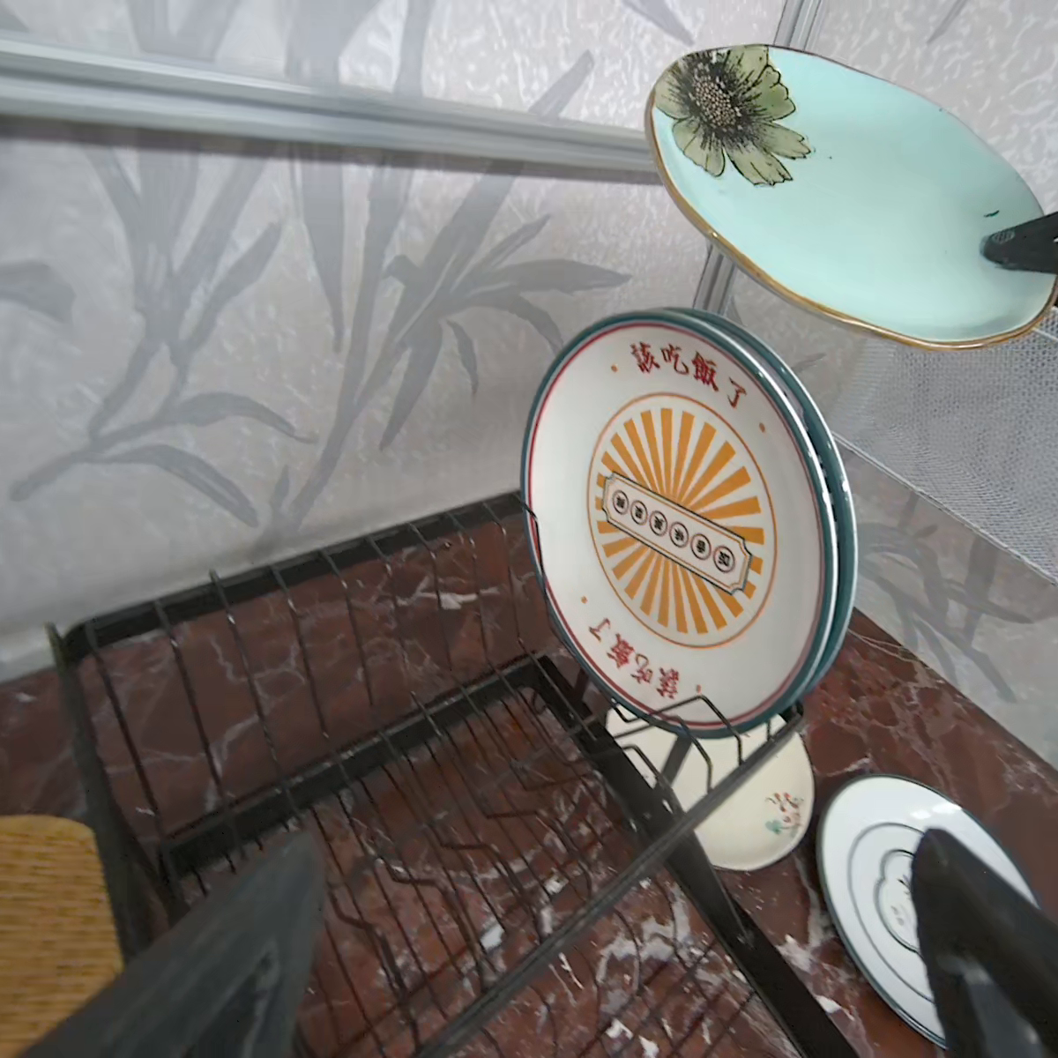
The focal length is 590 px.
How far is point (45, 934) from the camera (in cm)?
35.1
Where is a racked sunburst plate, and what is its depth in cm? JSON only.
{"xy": [670, 468], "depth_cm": 30.0}
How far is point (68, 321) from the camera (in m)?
0.401
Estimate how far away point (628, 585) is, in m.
0.343
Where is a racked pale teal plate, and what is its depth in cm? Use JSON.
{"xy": [823, 170], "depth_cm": 29.2}
